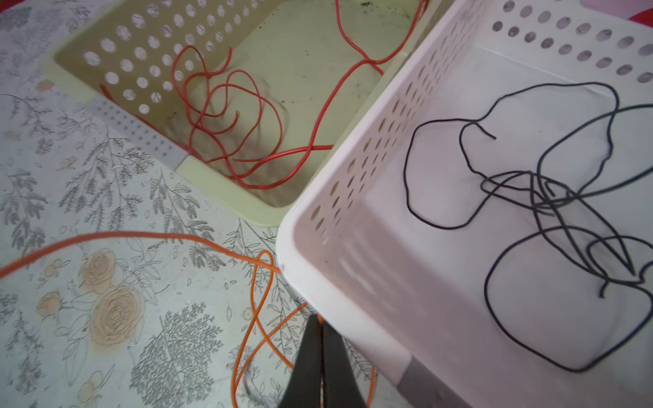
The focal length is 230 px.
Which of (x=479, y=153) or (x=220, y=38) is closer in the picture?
(x=479, y=153)

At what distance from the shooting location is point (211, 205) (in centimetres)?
19.7

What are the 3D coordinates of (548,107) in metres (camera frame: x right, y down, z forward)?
(0.201, -0.075, 0.204)

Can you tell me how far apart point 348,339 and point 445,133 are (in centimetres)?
19.1

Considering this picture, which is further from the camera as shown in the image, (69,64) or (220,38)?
(220,38)

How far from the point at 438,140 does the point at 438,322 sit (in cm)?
13.5

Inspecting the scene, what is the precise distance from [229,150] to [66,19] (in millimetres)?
353

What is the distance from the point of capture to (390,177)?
19.0cm

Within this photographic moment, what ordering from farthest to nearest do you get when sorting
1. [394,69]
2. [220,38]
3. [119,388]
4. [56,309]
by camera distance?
1. [220,38]
2. [56,309]
3. [119,388]
4. [394,69]

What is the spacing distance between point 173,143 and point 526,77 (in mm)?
293

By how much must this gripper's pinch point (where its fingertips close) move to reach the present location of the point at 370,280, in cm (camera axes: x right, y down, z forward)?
(3.5, 0.4, 6.7)

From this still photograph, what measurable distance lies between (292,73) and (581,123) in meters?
0.266

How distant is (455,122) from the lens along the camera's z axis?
0.673ft

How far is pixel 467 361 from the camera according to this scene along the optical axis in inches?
5.53

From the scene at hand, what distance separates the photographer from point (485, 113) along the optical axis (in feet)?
0.678

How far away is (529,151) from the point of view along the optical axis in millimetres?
190

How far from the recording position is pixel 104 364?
0.517ft

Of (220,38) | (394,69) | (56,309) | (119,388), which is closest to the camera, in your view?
(394,69)

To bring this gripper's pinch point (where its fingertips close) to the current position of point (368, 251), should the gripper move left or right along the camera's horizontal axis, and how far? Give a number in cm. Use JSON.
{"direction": "right", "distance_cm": 3.5}

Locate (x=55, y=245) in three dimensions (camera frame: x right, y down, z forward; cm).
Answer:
(-22.6, 3.8, 19.3)

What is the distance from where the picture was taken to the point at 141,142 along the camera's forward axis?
12.0 cm

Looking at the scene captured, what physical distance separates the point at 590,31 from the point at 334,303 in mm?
271

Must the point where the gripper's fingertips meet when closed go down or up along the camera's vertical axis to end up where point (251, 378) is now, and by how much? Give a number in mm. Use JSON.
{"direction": "down", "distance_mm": 59}

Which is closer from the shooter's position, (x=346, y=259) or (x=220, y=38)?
(x=346, y=259)

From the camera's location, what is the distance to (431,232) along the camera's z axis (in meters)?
0.171

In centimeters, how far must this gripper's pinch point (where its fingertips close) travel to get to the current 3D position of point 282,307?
7.7

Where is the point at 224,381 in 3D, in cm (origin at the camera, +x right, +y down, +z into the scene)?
(-6.4, 11.2, 14.9)
